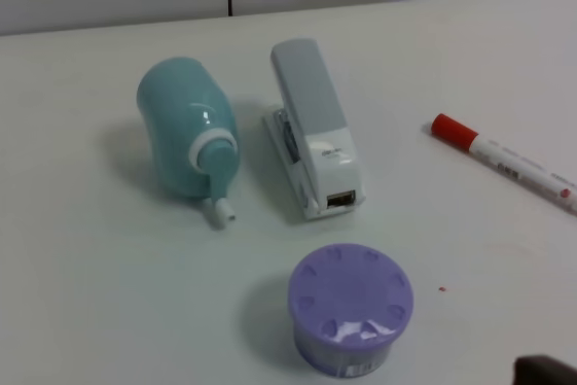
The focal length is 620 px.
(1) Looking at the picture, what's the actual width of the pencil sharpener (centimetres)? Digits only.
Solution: 6.9
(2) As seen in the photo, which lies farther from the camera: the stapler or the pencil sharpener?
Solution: stapler
